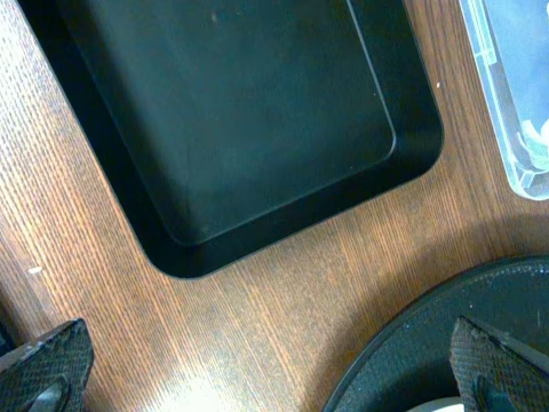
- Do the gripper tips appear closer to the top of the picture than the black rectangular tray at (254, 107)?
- No.
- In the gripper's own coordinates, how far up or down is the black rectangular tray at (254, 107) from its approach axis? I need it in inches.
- Up 1.0 in.
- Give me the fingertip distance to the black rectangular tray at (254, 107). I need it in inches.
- About 6.9 in.
